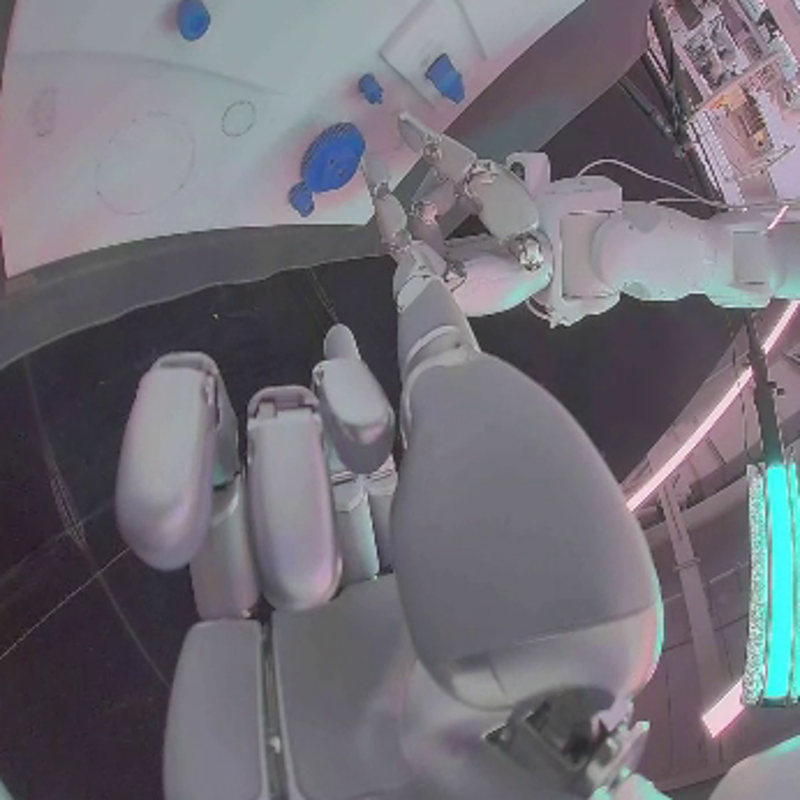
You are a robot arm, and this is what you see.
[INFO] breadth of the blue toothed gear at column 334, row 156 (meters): 0.060
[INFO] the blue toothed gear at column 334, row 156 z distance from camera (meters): 0.226
